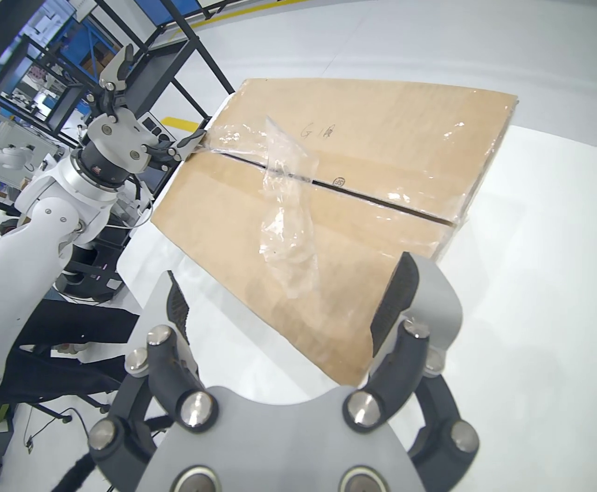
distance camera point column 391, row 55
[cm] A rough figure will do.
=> approximately 130 centimetres
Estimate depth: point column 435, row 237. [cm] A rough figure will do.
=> approximately 14 centimetres
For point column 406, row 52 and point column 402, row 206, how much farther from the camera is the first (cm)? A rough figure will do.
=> approximately 110 centimetres
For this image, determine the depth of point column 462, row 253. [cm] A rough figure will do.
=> approximately 27 centimetres
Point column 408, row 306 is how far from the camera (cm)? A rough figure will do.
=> approximately 8 centimetres
